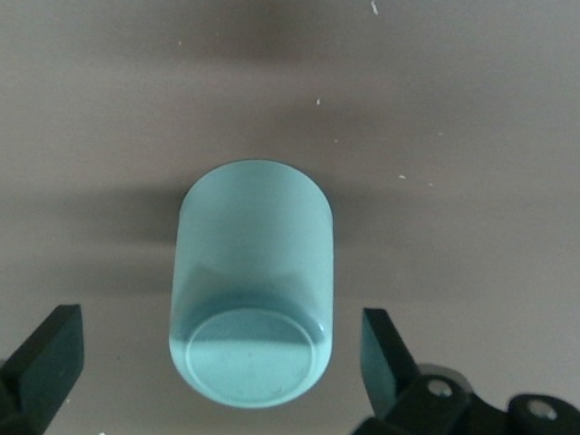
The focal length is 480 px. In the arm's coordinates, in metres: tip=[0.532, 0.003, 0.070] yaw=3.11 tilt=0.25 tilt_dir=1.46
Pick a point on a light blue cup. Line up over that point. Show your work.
Light blue cup: at (251, 291)
Going straight down, the gripper lands at: (227, 319)
Offset right in the image ≈ 0.008 m
Offset up in the image ≈ 0.017 m
Image right, in the arm's axes = (cos(yaw), sin(yaw)) = (cos(3.11), sin(3.11)) = (-1.000, 0.032)
Image up, in the arm's axes = (-sin(yaw), cos(yaw)) = (-0.032, -1.000)
Move = offset right × image right + offset up × image up = 0.008 × (-1.000, 0.032) + 0.017 × (-0.032, -1.000) = (-0.009, -0.017) m
Target = tip + move = (0.532, 0.003) + (-0.009, -0.017) = (0.523, -0.014) m
Distance to move = √((-0.009)² + (-0.017)²) = 0.019 m
Already lined up (within 0.02 m)? 0.019 < 0.02, so yes
